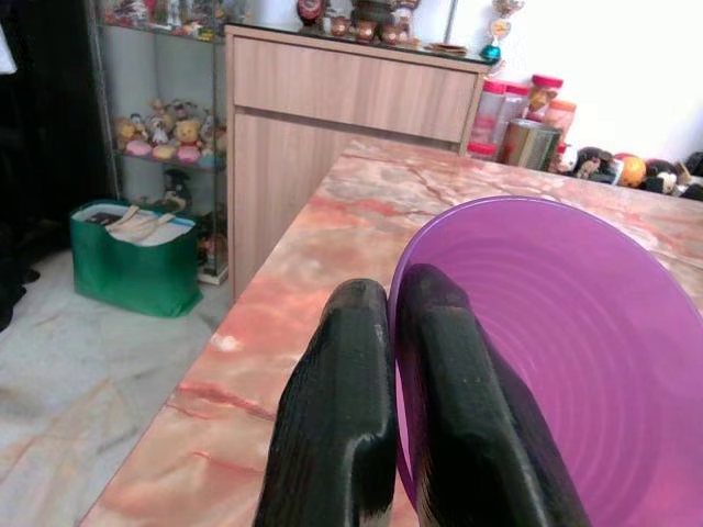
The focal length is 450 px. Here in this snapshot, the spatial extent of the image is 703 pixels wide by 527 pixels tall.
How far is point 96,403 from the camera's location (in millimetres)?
1117

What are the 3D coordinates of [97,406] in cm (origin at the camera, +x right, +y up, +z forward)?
(-64.4, -35.7, 111.1)

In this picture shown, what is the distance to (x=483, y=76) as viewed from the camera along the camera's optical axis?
0.957 meters

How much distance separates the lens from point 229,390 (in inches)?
11.18

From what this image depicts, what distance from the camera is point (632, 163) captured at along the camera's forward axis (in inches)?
56.50

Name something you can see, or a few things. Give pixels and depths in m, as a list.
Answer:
- purple bowl (549, 362): 0.134 m

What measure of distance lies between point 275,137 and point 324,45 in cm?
24.5

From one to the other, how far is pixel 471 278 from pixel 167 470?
0.637 feet

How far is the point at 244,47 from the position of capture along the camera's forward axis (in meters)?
1.002

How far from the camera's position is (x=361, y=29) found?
105.9cm

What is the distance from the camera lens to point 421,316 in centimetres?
7.4

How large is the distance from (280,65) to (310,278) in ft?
2.512

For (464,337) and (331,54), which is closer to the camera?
(464,337)

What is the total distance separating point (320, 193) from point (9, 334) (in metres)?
1.185

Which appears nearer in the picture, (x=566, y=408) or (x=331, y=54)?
(x=566, y=408)

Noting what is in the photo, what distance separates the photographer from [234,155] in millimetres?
1133

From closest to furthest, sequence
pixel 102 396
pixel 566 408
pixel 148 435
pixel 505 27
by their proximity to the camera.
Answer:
pixel 566 408 < pixel 148 435 < pixel 102 396 < pixel 505 27

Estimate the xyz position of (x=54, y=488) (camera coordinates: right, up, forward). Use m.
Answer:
(-0.627, -0.467, 0.929)
